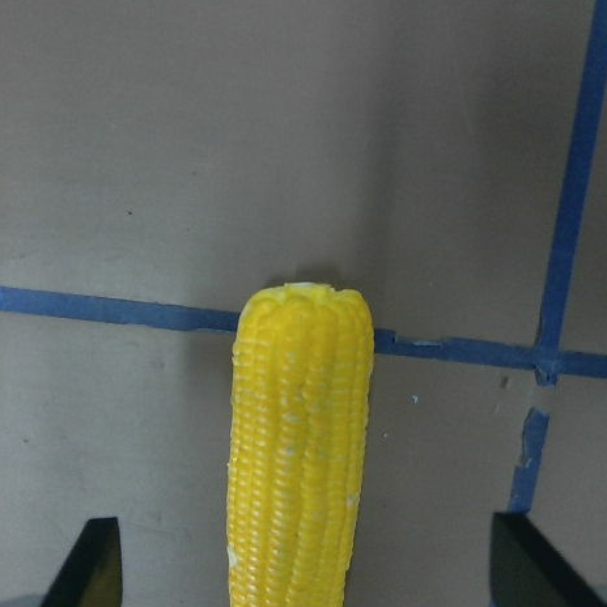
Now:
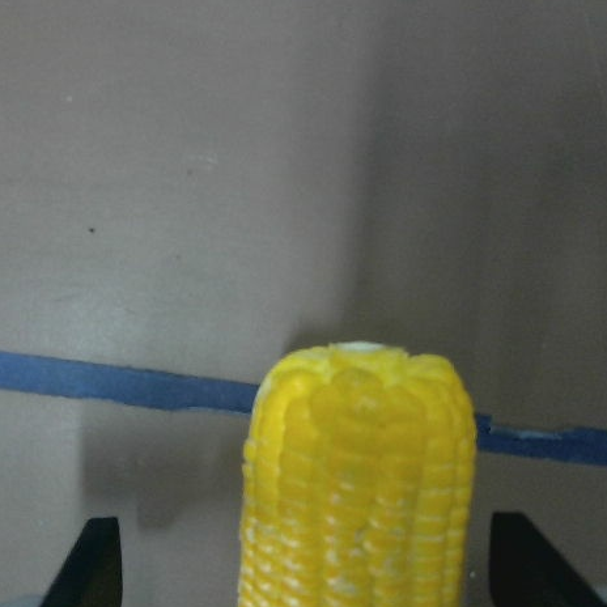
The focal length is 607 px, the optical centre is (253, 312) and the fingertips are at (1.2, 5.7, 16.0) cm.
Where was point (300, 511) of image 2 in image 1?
[266, 377]
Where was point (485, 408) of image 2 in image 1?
[392, 326]
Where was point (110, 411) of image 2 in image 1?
[144, 332]
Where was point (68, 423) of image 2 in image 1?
[117, 340]
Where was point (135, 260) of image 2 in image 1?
[159, 232]
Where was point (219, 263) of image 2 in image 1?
[214, 233]
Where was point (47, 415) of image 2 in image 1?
[103, 335]
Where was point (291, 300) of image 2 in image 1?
[264, 258]
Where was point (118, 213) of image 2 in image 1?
[147, 202]
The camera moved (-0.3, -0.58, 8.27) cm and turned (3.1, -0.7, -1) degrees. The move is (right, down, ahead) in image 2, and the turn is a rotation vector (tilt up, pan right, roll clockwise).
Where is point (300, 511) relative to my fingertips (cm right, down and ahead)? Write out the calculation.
In image 1: (266, 377)
Lens distortion: small
Corrected for the turn = (266, 377) rotated by (-3.1, 0.7, 1) degrees = (272, 411)
Shift in y = 411 − 511 = -100 px
Pixels from centre = 411 − 312 = 99 px
Depth = (focal length × move down − pixels from centre × move ahead) ÷ shift = (607 × (-0.58) − 99 × 8.27) ÷ (-100) = (-352.06 − 818.73) ÷ (-100) = -1170.79 ÷ (-100) = 11.7 cm
Right of the camera = (x − centre x) × depth ÷ focal length = (300 − 253) × 11.7 ÷ 607 = 0.9 cm
Down from the camera = (y − centre y) × depth ÷ focal length = (511 − 312) × 11.7 ÷ 607 = 3.8 cm
From the fingertips = (right, down, depth) − fingertips = (0.9, 3.8, 11.7) − (1.2, 5.7, 16.0) = (-0.3, -1.9, -4.3) cm
Between the fingers? no
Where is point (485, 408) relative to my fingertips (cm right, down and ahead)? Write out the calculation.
In image 1: (392, 326)
Lens distortion: small
Corrected for the turn = (392, 326) rotated by (-3.1, 0.7, 1) degrees = (400, 362)
Shift in x = 400 − 485 = -85 px
Pixels from centre = 400 − 253 = 147 px
Depth = (focal length × move right − pixels from centre × move ahead) ÷ shift = (607 × (-0.3) − 147 × 8.27) ÷ (-85) = (-182.1 − 1215.69) ÷ (-85) = -1397.79 ÷ (-85) = 16.4 cm
Right of the camera = (x − centre x) × depth ÷ focal length = (485 − 253) × 16.4 ÷ 607 = 6.3 cm
Down from the camera = (y − centre y) × depth ÷ focal length = (408 − 312) × 16.4 ÷ 607 = 2.6 cm
From the fingertips = (right, down, depth) − fingertips = (6.3, 2.6, 16.4) − (1.2, 5.7, 16.0) = (5.1, -3.1, 0.4) cm
Between the fingers? no
